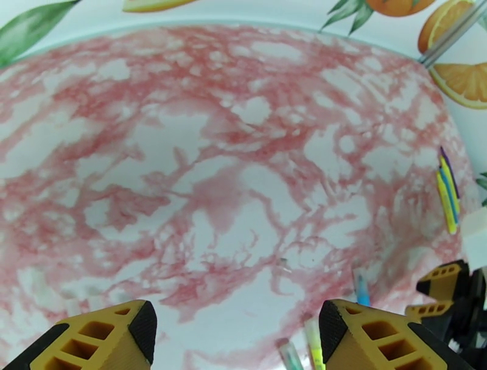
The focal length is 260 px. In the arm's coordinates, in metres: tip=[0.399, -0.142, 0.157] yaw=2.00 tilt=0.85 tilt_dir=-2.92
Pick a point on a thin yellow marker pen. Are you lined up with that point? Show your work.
Thin yellow marker pen: pixel (311, 330)
Where the gripper would land if lowered vertically: (203, 292)
Gap right in the picture: about 0.114 m
Gap up in the picture: about -0.048 m
Picture right, in the arm's axes = (cos(yaw), sin(yaw)) = (cos(2.00), sin(2.00)) = (-0.416, 0.909)
Picture up, in the arm's axes = (-sin(yaw), cos(yaw)) = (-0.909, -0.416)
Move = gap right * picture right + gap up * picture up = 0.114 * (-0.416, 0.909) + (-0.048) * (-0.909, -0.416) = (-0.004, 0.124) m
Target = tip + move = (0.399, -0.142) + (-0.004, 0.124) = (0.395, -0.018) m
Distance to move = sqrt((-0.004)^2 + 0.124^2) = 0.124 m
Lined up (within 0.02 m)? 0.124 >= 0.02, so no
